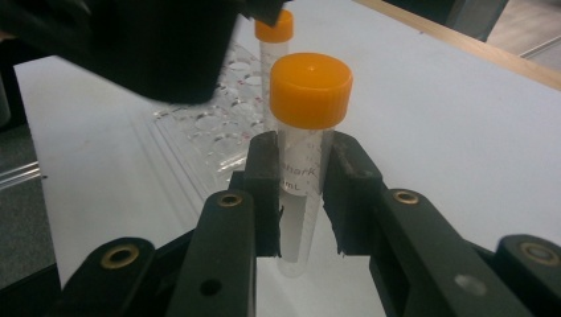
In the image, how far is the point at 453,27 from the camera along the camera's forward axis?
139.7 centimetres

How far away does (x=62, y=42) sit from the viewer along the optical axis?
0.156 feet

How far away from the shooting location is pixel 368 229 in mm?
80

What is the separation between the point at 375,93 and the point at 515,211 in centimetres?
16.8

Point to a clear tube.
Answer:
(306, 164)

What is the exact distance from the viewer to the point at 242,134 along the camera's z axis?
0.544ft

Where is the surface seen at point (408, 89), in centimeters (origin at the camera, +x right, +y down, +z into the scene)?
(14.5, -7.9, 32.5)

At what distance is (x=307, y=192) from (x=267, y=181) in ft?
0.060

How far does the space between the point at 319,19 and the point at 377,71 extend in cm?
16.3

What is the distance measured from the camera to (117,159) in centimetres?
24.2

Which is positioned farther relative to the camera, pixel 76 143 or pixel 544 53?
pixel 544 53

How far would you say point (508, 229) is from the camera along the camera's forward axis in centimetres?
20.6

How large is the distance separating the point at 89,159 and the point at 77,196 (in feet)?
0.125

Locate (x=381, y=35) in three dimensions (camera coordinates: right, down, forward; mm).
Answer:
(148, -180, 418)

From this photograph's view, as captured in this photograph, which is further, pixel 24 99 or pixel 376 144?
pixel 24 99

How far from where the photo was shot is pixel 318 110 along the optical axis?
0.065 meters

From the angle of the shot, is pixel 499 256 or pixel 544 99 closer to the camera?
pixel 499 256

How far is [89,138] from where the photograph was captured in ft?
0.843
